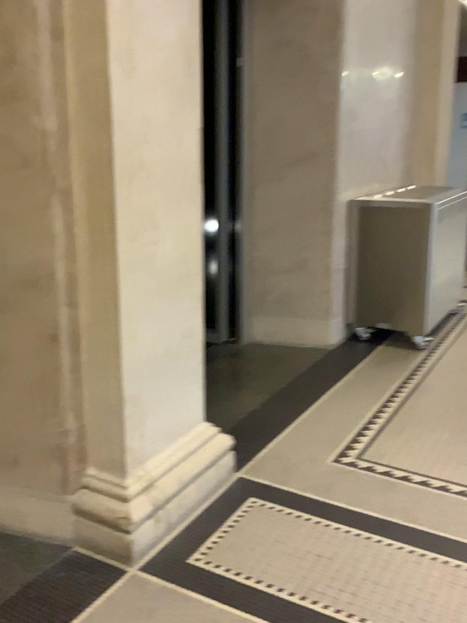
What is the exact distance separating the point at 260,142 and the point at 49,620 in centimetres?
316

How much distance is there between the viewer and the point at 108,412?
2.36 meters

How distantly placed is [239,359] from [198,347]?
163 centimetres

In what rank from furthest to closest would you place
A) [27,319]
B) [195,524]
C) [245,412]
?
[245,412]
[195,524]
[27,319]

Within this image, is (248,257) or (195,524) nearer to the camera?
(195,524)

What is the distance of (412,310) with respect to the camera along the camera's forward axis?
4.54 m

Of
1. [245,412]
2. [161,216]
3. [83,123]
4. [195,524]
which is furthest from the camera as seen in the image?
[245,412]

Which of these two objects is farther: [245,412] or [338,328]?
[338,328]

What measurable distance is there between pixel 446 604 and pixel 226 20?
138 inches

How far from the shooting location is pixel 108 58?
2.03m

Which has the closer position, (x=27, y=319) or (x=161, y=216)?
(x=27, y=319)

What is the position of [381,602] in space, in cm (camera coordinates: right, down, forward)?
(47, 92, 217)

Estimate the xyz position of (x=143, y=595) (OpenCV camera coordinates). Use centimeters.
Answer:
(-29, 92, 219)

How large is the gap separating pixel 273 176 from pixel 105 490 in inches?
104

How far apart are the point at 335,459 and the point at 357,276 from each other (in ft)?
6.13

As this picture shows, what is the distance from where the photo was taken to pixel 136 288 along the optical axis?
237 centimetres

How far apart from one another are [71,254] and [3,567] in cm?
111

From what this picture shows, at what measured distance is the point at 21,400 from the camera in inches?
93.4

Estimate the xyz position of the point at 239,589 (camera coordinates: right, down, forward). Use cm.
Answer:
(2, 91, 222)

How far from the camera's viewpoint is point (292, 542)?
2481 millimetres

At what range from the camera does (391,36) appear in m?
4.79

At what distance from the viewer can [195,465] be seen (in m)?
2.78

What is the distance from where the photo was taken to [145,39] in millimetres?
2213
